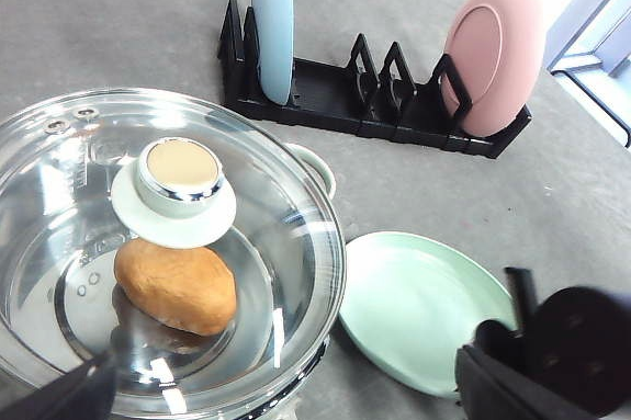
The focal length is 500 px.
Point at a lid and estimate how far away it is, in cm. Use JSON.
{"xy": [30, 234], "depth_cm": 35.2}
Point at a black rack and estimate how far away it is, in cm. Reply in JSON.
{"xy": [359, 100], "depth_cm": 66.4}
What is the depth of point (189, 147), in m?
0.284
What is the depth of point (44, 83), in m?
0.543
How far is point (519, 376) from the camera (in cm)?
10.9
